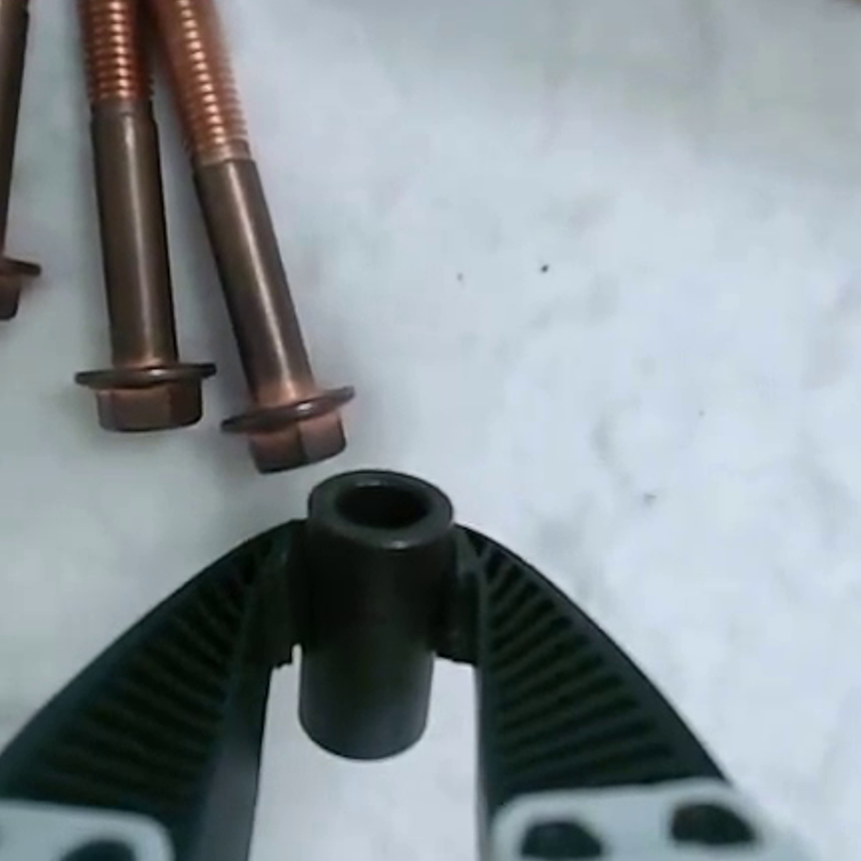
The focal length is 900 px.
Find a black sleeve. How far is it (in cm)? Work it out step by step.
Position in the image: (376, 634)
Opposite edges: (384, 758), (392, 473)
Size in the image = sqrt((392 - 384)**2 + (758 - 473)**2) = 285 px
Real size ~ 4.0 cm
Depth = focal length * real size / size in the image = 900 * 4.0 / 285 = 12.6 cm
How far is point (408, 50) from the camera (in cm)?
13.9
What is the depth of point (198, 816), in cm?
8.0
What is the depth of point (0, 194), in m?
0.14
